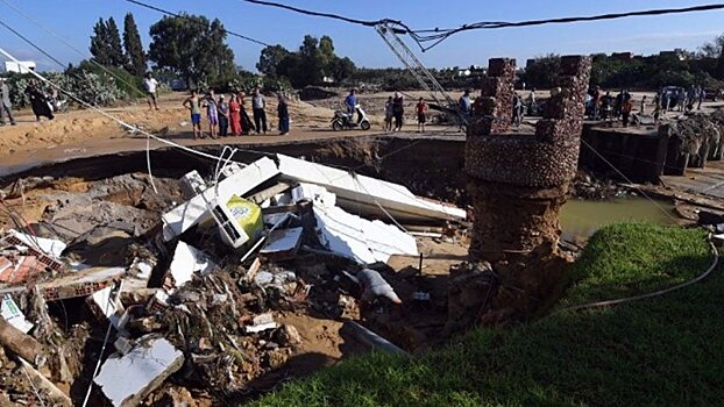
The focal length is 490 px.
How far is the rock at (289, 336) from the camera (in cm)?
582.8
